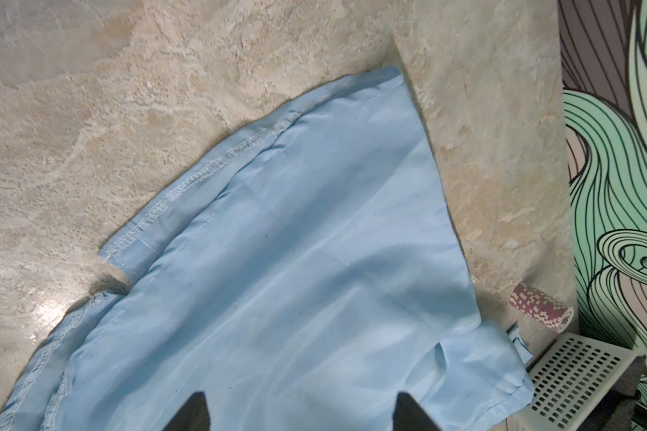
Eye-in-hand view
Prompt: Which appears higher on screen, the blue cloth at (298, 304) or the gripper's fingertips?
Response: The blue cloth at (298, 304).

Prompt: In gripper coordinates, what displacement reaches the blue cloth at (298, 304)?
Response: 0.1 cm to the right, 9.8 cm down and 15.9 cm forward.

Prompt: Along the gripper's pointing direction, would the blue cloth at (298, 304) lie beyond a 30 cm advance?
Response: No.

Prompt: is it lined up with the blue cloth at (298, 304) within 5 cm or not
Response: No.

